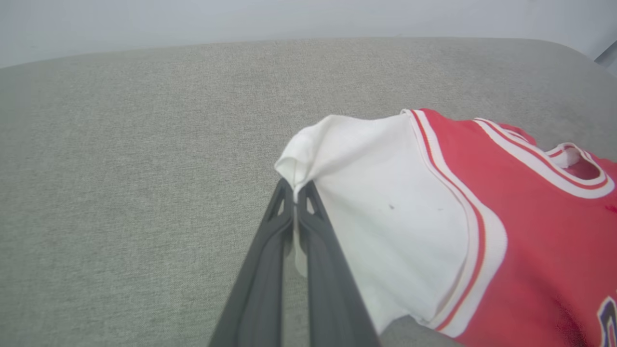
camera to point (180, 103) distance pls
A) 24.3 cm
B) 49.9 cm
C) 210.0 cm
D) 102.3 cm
A
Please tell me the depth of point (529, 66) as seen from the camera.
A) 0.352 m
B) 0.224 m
A
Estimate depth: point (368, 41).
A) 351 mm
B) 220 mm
A
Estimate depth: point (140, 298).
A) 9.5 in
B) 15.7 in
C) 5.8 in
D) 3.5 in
C
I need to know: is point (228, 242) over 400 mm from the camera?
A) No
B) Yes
A
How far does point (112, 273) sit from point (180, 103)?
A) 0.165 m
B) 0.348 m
A
